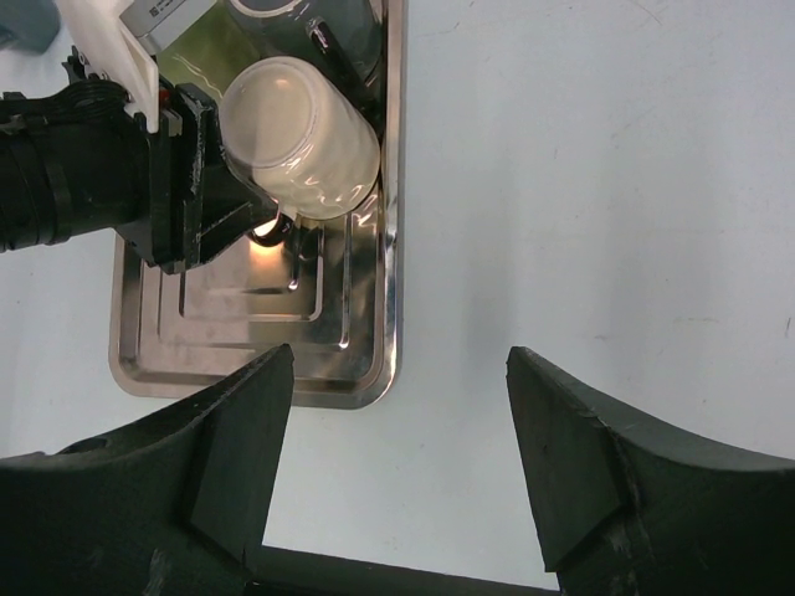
Which of right or left would make the claim 'the cream ceramic mug isn't on the gripper's ___' a lie, judging by the camera view?
Left
Splitting the photo into two halves along a vertical line through the gripper, is the cream ceramic mug found in the right or left part?
Left
